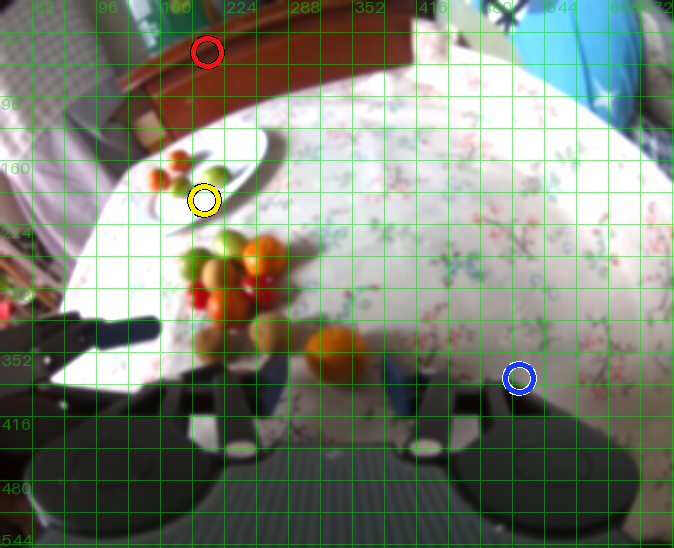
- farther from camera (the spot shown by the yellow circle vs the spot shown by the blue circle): spot shown by the yellow circle
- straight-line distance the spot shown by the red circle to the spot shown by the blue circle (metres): 0.524
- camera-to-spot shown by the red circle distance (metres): 0.341
